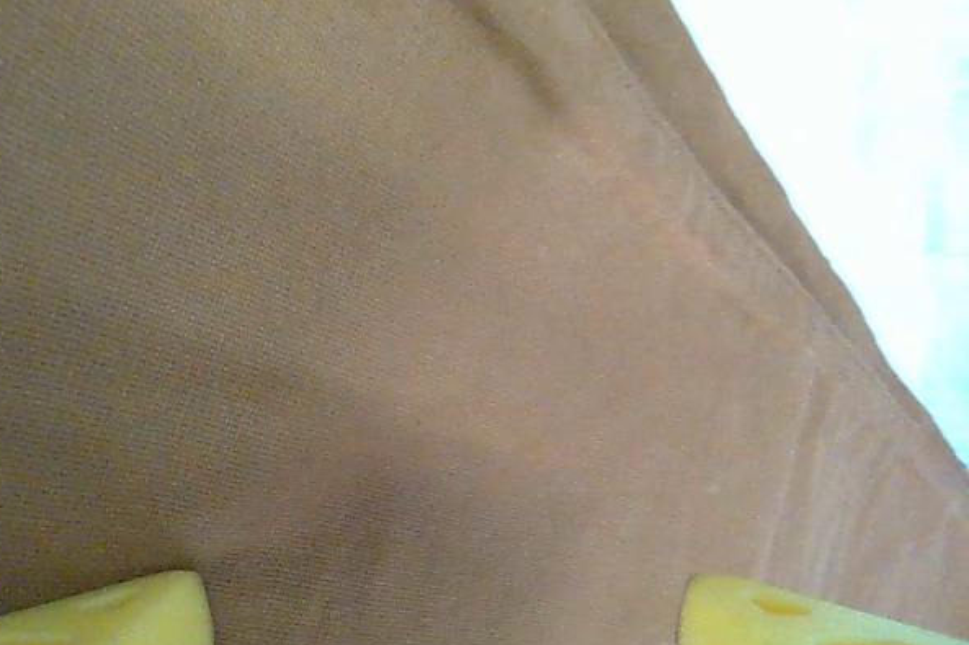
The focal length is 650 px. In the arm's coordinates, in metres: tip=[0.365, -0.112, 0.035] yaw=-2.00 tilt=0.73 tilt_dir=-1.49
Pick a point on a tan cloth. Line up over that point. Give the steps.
Tan cloth: pixel (397, 302)
Going straight down, the gripper lands at: (359, 554)
Error right in the picture ≈ 0.008 m
Error up in the picture ≈ 0.043 m
Picture right, in the arm's axes = (cos(yaw), sin(yaw)) = (cos(-2.00), sin(-2.00)) = (-0.416, -0.909)
Picture up, in the arm's axes = (-sin(yaw), cos(yaw)) = (0.909, -0.416)
Move = error right × picture right + error up × picture up = 0.008 × (-0.416, -0.909) + 0.043 × (0.909, -0.416) = (0.036, -0.025) m
New position = tip + move = (0.365, -0.112) + (0.036, -0.025) = (0.401, -0.137) m
Distance to move = √(0.036² + (-0.025)²) = 0.044 m
Lined up already (within 0.02 m)? 0.044 ≥ 0.02, so no
